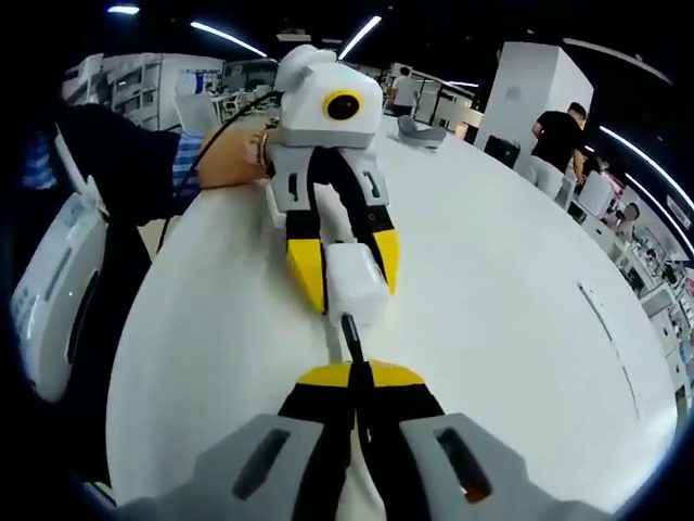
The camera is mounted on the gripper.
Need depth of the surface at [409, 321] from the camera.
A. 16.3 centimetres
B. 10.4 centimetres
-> A
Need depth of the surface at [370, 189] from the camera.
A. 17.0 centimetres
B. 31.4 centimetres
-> A
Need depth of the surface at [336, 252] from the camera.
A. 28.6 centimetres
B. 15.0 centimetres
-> B
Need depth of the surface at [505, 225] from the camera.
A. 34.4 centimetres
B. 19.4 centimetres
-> A
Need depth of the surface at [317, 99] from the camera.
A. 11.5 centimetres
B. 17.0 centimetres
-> A
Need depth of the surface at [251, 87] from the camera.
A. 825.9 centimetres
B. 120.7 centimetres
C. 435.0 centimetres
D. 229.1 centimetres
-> C
